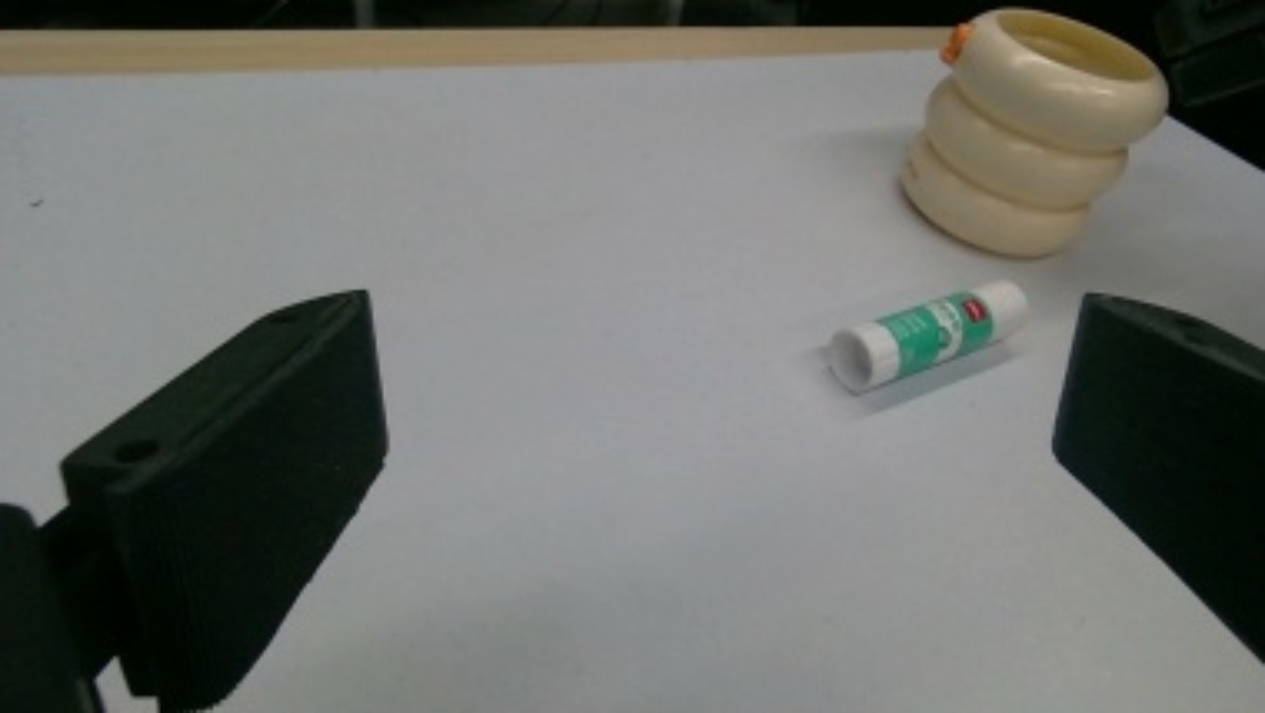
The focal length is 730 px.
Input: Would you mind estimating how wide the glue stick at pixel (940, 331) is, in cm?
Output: Around 2.3cm
